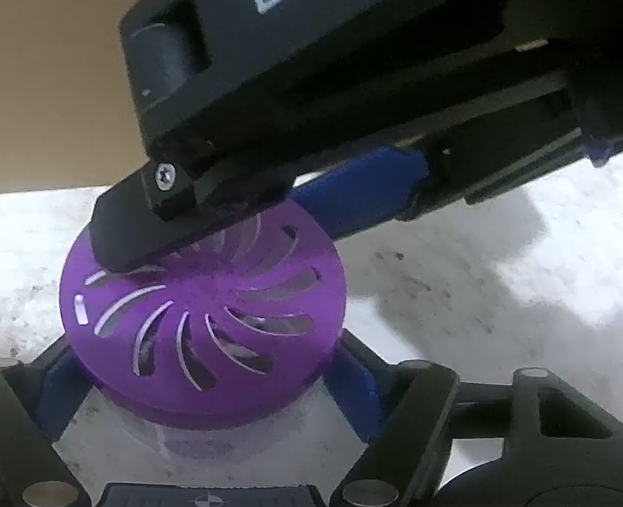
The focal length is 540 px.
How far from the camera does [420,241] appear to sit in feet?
0.586

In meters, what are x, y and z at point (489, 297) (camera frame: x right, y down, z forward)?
(0.058, 0.015, 0.170)

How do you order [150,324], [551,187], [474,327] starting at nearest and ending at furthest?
[150,324] < [474,327] < [551,187]

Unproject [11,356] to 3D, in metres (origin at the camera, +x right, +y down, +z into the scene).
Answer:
(-0.081, 0.030, 0.132)

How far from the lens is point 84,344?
104 mm

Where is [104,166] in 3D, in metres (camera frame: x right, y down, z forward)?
(-0.065, -0.027, 0.161)

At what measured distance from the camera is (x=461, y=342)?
0.159m

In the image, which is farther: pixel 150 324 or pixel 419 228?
pixel 419 228

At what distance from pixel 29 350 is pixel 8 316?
13 millimetres

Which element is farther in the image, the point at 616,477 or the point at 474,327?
the point at 474,327

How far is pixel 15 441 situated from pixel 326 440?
8.5 cm

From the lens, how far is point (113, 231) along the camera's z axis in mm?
98

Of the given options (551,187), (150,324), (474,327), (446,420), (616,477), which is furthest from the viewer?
(551,187)

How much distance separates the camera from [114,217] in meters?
0.097

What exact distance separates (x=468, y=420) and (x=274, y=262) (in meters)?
0.053

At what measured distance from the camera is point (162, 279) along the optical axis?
0.366 ft

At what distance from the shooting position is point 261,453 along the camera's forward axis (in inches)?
5.15

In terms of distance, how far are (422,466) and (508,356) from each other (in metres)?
0.098

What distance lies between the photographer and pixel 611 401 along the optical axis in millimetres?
156

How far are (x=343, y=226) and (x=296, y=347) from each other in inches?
1.18

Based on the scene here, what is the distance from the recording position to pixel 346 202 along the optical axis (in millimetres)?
121

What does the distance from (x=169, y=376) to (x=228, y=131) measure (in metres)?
0.062

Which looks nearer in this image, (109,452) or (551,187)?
(109,452)
